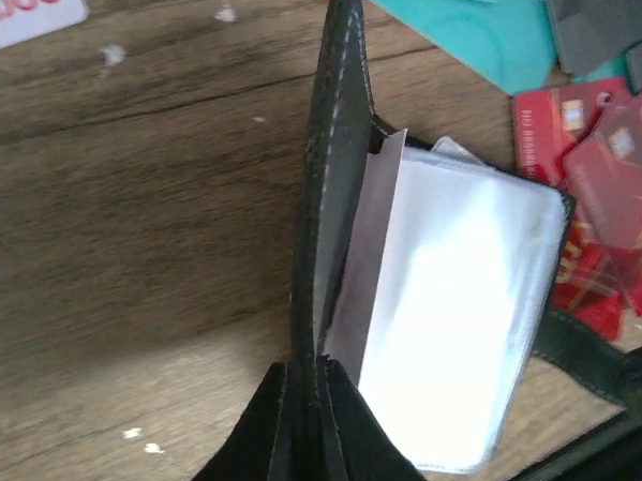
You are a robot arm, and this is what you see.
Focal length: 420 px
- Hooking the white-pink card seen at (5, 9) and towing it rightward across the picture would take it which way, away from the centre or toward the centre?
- Toward the centre.
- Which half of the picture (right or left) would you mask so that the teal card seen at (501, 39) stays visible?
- Left.
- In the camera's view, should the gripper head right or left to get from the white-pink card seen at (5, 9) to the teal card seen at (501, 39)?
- Right.
